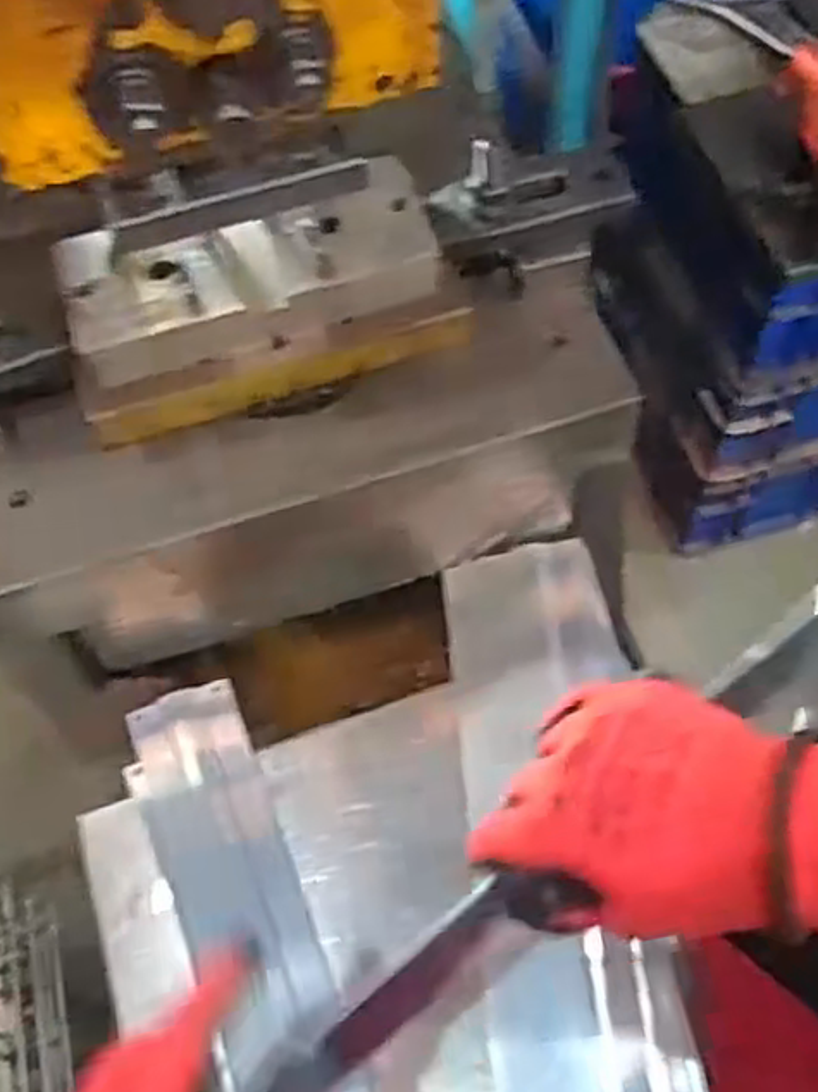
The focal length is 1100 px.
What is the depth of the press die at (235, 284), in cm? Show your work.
Endpoints: (73, 351), (441, 242)
Real size ≈ 20.4 cm
Size in pixels = sqrt((441 - 73)^2 + (351 - 242)^2) = 384 px
Distance from the camera = focal length * real size / size in pixels = 1100 * 20.4 / 384 = 58.4 cm
